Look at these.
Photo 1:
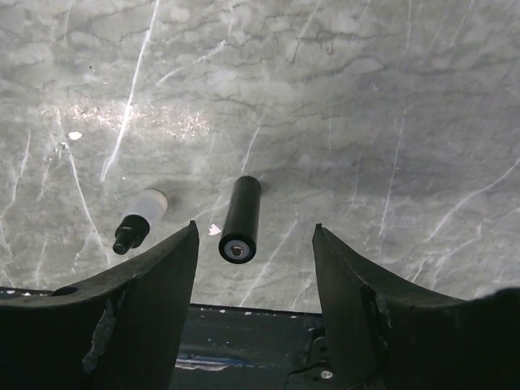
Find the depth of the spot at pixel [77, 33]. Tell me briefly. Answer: 171 mm, roughly.
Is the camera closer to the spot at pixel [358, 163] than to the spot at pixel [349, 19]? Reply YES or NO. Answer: NO
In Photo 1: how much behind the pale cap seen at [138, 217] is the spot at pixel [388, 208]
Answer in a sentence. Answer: The spot at pixel [388, 208] is farther by 30 mm.
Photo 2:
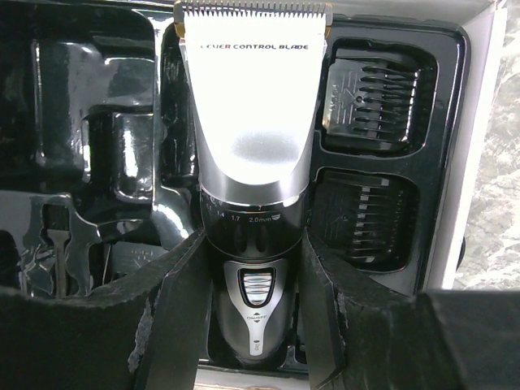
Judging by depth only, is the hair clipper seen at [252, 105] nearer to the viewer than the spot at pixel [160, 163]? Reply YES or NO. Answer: YES
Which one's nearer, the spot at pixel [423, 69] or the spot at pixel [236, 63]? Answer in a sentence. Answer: That would be the spot at pixel [236, 63].
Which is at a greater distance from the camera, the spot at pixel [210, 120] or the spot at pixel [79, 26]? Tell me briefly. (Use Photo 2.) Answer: Probably the spot at pixel [79, 26].
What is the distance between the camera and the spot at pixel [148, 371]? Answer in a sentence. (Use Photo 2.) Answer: The spot at pixel [148, 371] sits about 72 mm away.
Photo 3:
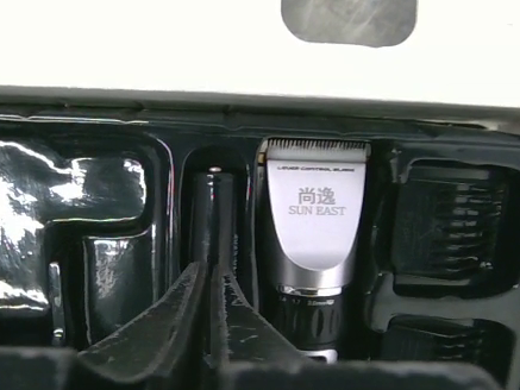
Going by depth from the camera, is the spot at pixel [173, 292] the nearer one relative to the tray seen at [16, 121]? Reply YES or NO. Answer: YES
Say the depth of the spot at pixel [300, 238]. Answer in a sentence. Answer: The depth is 178 mm.
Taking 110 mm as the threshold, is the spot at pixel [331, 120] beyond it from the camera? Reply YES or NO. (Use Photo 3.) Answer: YES
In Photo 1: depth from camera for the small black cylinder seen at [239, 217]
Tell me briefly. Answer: Maybe 163 mm.
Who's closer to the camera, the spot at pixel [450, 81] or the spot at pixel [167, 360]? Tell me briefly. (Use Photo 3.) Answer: Closer: the spot at pixel [167, 360]
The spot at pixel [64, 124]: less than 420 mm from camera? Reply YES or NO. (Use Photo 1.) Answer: YES
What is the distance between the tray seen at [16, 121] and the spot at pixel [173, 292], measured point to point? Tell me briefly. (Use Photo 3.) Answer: roughly 88 mm
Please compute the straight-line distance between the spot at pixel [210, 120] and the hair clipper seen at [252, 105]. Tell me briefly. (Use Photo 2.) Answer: Estimated: 12 mm.
